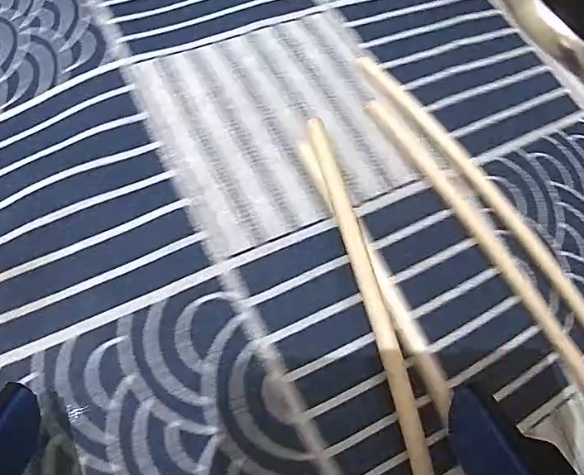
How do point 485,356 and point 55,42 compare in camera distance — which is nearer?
point 485,356

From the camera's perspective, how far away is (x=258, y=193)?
139 mm

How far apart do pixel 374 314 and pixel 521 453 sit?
5.5cm

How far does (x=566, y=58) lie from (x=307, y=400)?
166 mm

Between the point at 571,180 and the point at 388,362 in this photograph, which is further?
the point at 571,180

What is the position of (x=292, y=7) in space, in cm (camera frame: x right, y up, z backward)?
(0.1, 8.2, -16.9)

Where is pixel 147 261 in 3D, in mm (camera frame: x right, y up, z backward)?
(-37, -6, -128)

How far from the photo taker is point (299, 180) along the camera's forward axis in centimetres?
14.2

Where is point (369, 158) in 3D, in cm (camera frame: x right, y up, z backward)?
(2.3, 2.3, -14.8)

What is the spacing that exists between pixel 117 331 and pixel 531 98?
158 mm

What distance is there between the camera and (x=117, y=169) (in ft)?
0.45

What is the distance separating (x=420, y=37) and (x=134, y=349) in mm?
141

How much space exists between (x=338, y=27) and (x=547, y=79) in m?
0.08

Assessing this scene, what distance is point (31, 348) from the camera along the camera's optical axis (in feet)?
0.38

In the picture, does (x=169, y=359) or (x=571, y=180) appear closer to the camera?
(x=169, y=359)

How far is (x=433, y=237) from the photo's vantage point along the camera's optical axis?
140mm

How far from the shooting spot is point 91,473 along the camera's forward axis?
106mm

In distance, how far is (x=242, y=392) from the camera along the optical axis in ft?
0.39

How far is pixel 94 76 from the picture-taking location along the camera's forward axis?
14.8 cm

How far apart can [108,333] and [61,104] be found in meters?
0.07

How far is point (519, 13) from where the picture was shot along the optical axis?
184 mm
